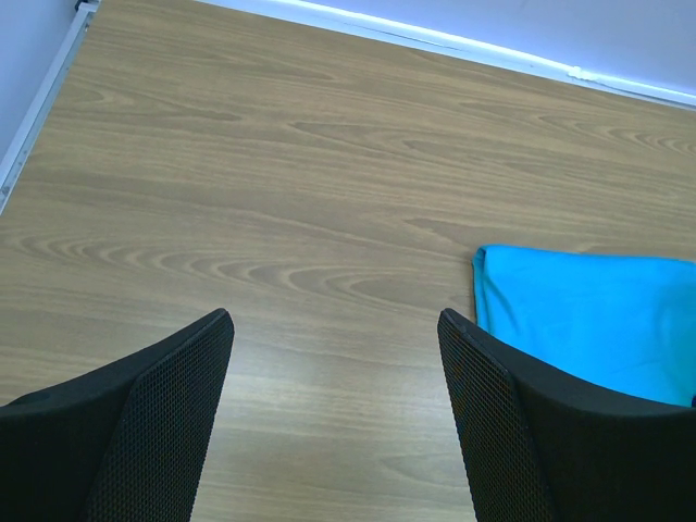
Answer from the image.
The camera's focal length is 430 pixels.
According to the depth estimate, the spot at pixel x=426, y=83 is 0.49 m from the camera.
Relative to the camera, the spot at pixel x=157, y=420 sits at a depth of 0.09 m.
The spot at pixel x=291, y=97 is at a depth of 0.46 m.
